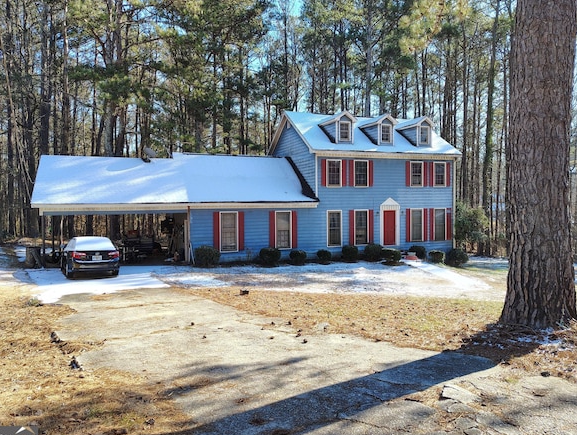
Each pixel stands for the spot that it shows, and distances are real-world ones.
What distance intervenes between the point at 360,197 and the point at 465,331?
1490 centimetres

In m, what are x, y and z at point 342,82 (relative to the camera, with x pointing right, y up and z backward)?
(4.07, 10.19, -32.89)

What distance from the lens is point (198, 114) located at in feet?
85.0

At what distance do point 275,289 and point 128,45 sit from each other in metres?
17.7

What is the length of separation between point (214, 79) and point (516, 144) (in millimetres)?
22632

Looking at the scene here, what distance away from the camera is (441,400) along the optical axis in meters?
3.98

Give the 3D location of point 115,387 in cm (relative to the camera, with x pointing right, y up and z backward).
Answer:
(-169, -166, -430)

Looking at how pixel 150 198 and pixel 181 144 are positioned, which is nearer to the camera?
pixel 150 198

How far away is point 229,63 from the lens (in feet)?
85.8

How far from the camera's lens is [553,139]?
20.9 feet

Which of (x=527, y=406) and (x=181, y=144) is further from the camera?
(x=181, y=144)

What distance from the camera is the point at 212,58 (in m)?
30.6

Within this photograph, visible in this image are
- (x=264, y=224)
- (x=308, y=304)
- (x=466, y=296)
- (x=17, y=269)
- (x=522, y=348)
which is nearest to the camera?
(x=522, y=348)

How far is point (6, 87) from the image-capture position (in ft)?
73.1

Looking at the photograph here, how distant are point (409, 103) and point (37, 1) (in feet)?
91.3

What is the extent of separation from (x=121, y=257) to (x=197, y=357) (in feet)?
45.1

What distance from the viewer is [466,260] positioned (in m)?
22.2

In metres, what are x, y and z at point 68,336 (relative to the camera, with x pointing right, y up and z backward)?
(-3.24, -1.75, -6.46)

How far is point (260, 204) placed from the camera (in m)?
18.9

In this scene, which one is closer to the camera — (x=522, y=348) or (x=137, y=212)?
(x=522, y=348)

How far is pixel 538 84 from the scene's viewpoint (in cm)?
637

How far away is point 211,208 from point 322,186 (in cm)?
546

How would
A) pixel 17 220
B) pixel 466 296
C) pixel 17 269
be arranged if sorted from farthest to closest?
pixel 17 220 → pixel 17 269 → pixel 466 296
